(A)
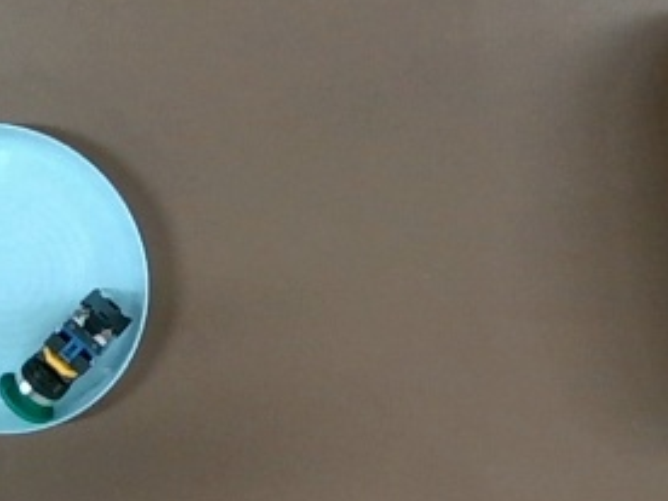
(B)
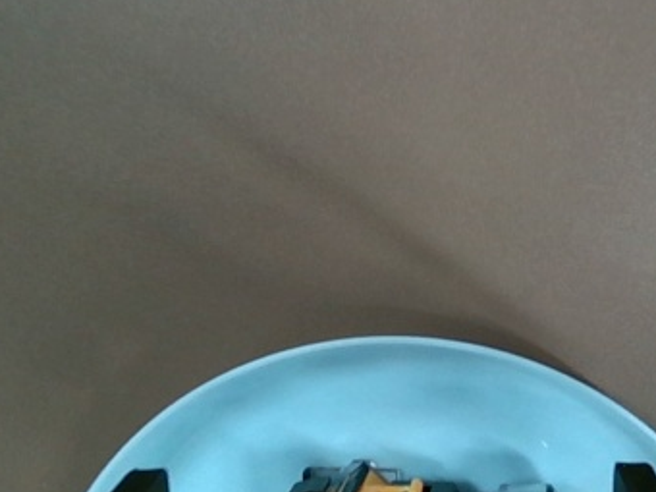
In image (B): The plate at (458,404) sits 19.2 centimetres from the camera.
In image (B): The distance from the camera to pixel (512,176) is 18.1 centimetres.
